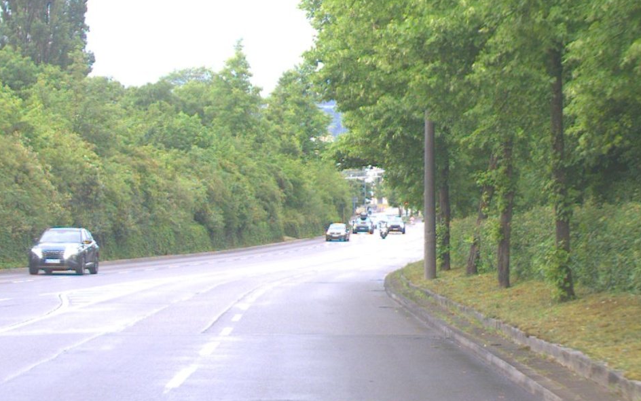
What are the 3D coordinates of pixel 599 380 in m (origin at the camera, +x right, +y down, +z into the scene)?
(2.52, 1.62, 20.98)

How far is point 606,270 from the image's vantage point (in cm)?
3436

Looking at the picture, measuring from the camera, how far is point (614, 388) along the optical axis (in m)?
19.9

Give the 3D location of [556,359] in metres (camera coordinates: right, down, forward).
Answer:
(2.47, 1.65, 24.30)

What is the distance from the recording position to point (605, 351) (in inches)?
883

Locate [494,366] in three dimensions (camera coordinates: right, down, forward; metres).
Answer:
(1.92, 1.82, 25.64)

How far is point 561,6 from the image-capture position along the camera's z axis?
83.0ft

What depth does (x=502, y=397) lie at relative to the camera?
20813 millimetres

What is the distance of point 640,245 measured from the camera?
30314 millimetres

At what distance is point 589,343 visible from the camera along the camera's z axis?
23824 mm

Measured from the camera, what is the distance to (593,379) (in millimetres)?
20759

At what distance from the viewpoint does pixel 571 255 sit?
38.0 m

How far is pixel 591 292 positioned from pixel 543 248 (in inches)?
437
